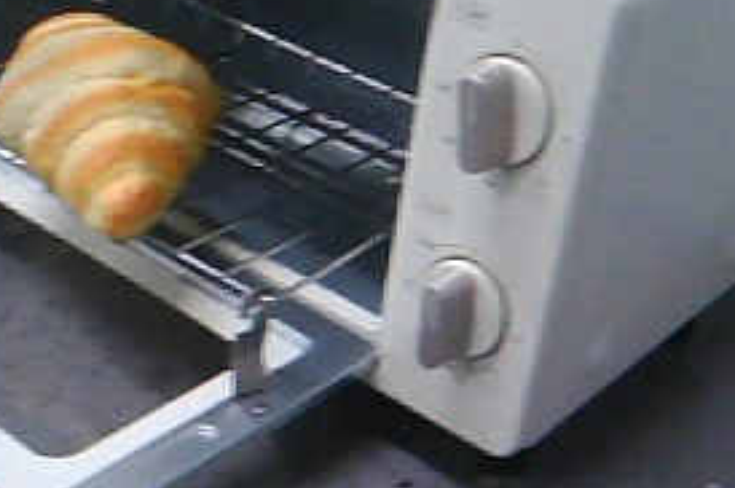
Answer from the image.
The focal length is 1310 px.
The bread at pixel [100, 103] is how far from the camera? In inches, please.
18.8in.
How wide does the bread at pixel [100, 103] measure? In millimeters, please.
84mm.
